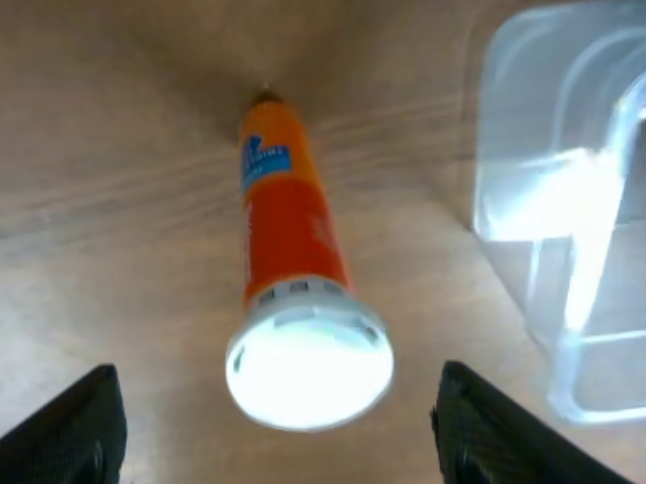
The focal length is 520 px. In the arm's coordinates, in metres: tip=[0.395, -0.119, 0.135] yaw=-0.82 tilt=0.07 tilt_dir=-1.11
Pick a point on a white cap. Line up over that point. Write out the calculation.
White cap: at (309, 352)
Where the gripper would land: (277, 343)
Gap right in the image ≈ 0.006 m
Gap up in the image ≈ -0.002 m
Image right, in the arm's axes = (cos(yaw), sin(yaw)) = (cos(-0.82), sin(-0.82)) = (0.682, -0.731)
Image up, in the arm's axes = (-sin(yaw), cos(yaw)) = (0.731, 0.682)
Move = gap right · image right + gap up · image up = 0.006 · (0.682, -0.731) + (-0.002) · (0.731, 0.682) = (0.003, -0.006) m
New position = tip + move = (0.395, -0.119) + (0.003, -0.006) = (0.398, -0.125) m
Distance to move = √(0.003² + (-0.006)²) = 0.007 m
Lined up to begin with (within 0.02 m)? 0.007 < 0.02, so yes
